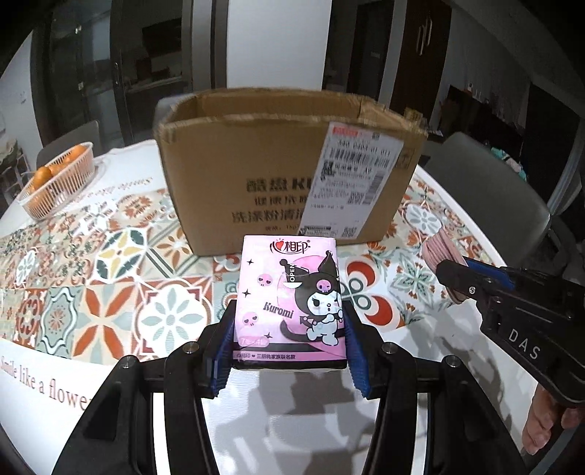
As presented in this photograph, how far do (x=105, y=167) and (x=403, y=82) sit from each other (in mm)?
2639

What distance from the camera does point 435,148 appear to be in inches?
75.86

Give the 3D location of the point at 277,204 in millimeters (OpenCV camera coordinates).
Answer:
(-11, -39, 194)

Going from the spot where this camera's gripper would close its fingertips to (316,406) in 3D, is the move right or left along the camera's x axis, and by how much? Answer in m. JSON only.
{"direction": "right", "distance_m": 0.021}

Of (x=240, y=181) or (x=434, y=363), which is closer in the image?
(x=434, y=363)

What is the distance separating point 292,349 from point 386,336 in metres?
0.141

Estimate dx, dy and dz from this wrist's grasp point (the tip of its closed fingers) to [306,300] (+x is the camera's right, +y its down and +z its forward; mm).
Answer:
(8, -12, -32)

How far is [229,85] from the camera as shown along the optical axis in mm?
1021

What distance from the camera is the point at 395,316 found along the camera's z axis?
7.94 inches

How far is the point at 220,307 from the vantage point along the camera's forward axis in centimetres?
19.9

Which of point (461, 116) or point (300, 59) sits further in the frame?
point (461, 116)

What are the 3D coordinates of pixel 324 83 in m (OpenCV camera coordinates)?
(0.529, -2.509, 2.719)

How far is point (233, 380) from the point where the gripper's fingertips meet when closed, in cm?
8.8

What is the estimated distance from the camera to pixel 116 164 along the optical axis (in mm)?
397

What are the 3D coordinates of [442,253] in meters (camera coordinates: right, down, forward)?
(0.113, 0.004, 0.139)

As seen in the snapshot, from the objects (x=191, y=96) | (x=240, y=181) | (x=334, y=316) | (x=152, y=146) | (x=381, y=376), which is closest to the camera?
(x=381, y=376)

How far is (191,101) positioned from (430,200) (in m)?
0.417

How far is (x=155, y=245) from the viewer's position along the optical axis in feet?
0.795

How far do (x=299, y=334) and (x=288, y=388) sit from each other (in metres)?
0.099

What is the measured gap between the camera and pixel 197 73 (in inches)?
40.19

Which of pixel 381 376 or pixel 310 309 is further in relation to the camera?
pixel 310 309

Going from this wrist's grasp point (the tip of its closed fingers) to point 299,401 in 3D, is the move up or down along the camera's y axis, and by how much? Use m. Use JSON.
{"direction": "down", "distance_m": 0.086}

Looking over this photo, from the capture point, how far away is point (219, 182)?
167mm

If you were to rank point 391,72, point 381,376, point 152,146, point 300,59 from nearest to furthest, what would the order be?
point 381,376, point 152,146, point 300,59, point 391,72

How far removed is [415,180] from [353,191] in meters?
0.304

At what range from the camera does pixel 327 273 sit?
4.21 inches

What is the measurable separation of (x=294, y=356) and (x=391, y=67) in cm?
277.7
